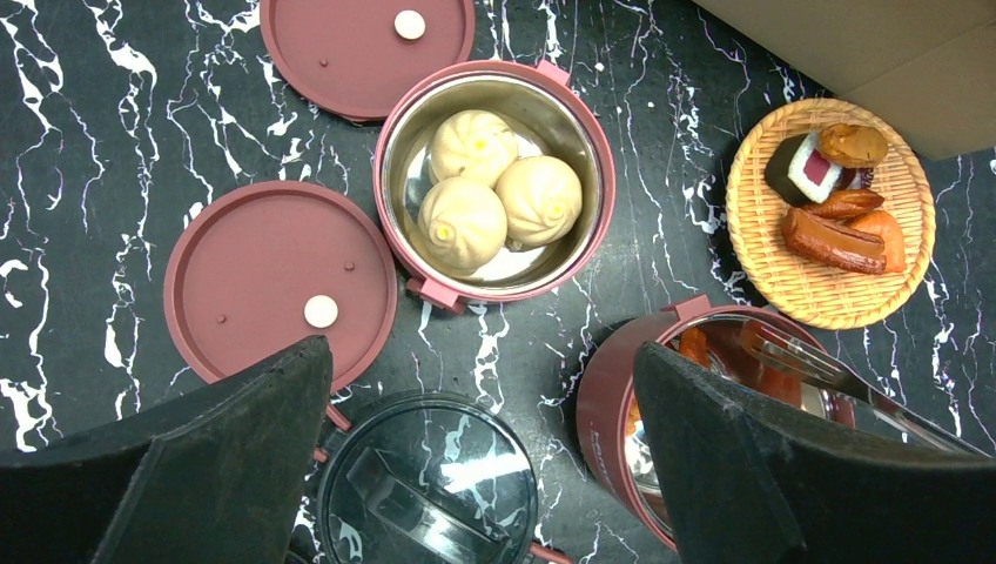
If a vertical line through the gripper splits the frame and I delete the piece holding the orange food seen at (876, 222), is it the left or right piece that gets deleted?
Right.
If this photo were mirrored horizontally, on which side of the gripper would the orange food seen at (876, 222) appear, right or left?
Left.
